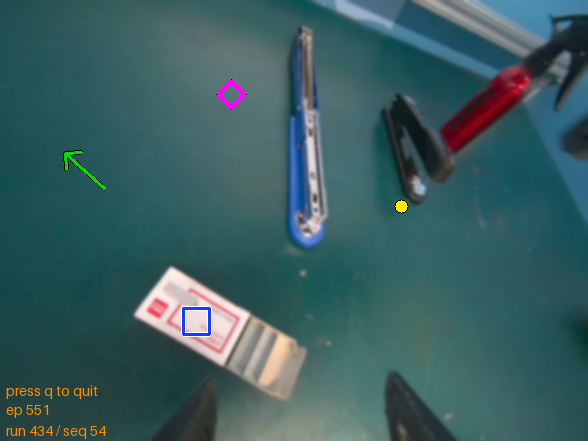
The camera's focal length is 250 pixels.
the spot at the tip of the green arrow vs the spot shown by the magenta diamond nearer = the spot at the tip of the green arrow
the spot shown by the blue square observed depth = 0.172m
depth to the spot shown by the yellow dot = 0.309m
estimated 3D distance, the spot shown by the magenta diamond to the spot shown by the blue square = 0.226m
